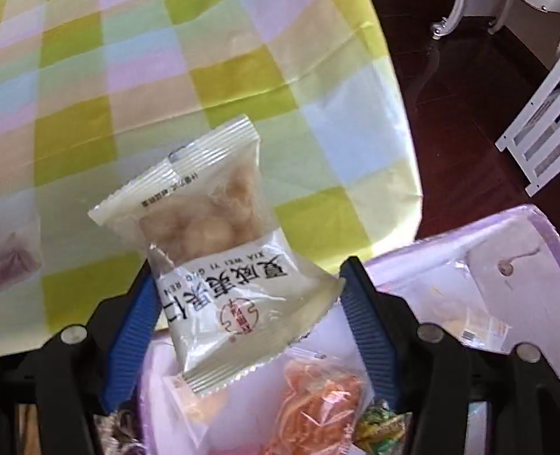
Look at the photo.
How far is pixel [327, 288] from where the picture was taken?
11.6 centimetres
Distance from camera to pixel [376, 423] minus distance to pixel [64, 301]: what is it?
7.0 centimetres
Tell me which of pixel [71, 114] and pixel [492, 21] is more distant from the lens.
pixel [492, 21]
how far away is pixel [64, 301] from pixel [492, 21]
191.7 centimetres
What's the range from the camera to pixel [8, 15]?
23.0 centimetres
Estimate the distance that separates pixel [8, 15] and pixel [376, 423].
48.7 centimetres
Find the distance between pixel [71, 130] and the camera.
18.8 centimetres
